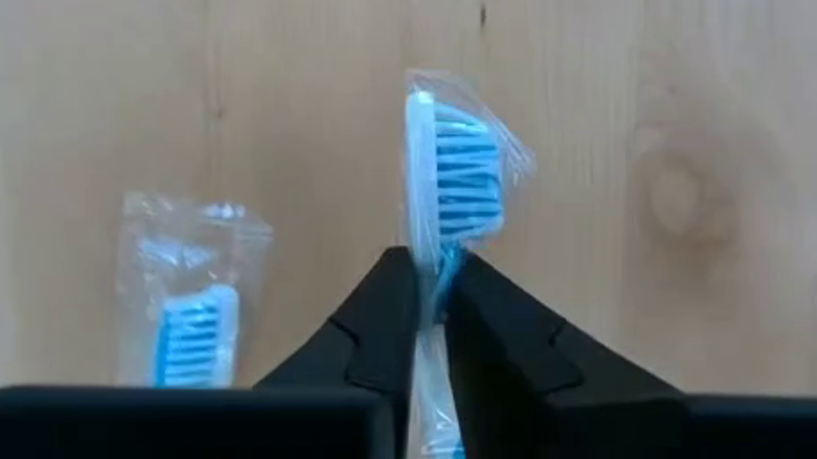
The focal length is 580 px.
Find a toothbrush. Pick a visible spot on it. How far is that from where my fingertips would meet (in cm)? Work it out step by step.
Where the fingertips would meet: pixel (424, 274), depth ≈ 11.0 cm
Toothbrush: pixel (196, 345), depth ≈ 12.3 cm
Forward = object depth - fingertip depth = 12.3 - 11.0 = 1.3 cm
Right of the fingertips ≈ -4.7 cm
Down from the fingertips ≈ 1.8 cm
Total distance = √(forward² + right² + down²) = √(1.3² + (-4.7)² + 1.8²) = 5.2 cm
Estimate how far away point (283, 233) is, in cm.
13.0
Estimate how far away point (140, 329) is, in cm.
13.2
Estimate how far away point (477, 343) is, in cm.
7.8
